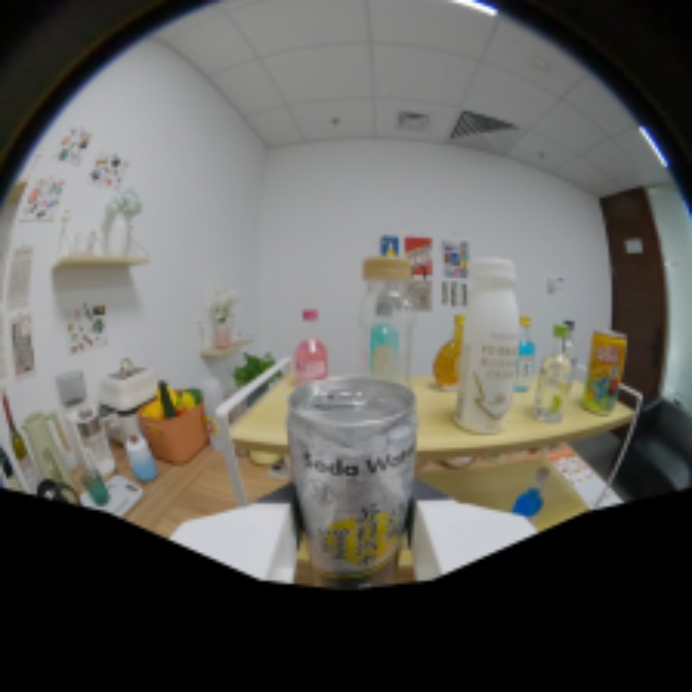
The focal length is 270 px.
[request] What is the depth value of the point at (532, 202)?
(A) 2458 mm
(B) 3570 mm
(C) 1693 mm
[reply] (C)
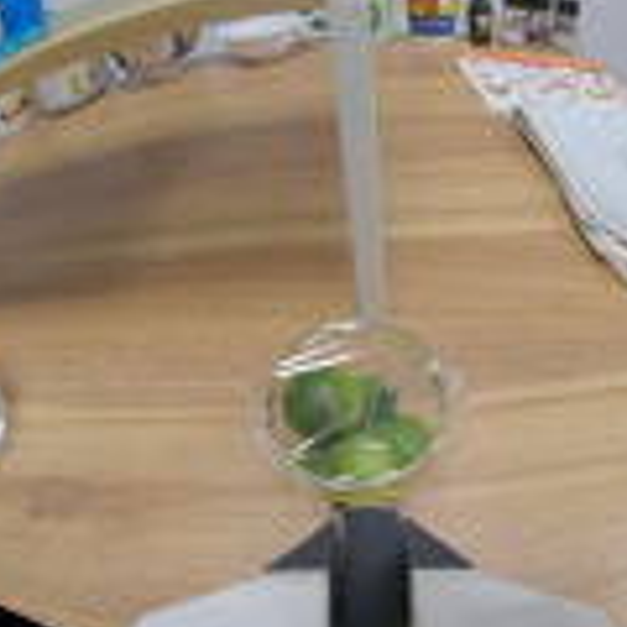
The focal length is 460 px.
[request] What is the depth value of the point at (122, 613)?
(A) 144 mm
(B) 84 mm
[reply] (A)
